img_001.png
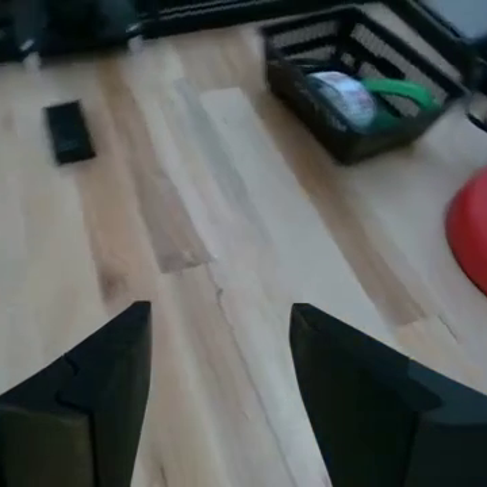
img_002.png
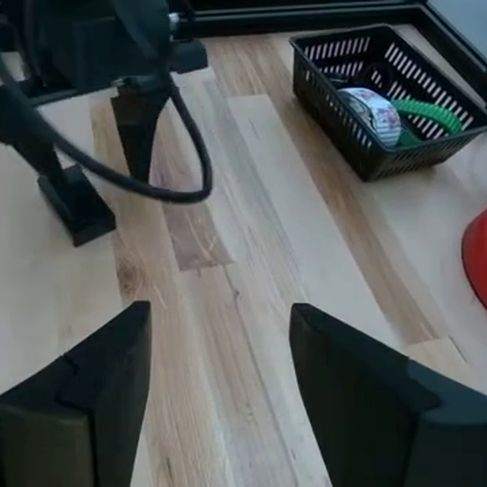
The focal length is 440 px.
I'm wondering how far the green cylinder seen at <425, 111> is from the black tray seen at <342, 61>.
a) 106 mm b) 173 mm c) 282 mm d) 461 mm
a
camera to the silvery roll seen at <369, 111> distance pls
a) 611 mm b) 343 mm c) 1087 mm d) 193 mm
b
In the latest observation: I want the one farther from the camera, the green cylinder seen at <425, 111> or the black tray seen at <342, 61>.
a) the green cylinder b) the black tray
b
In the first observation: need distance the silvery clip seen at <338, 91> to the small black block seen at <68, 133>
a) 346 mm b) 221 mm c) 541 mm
b
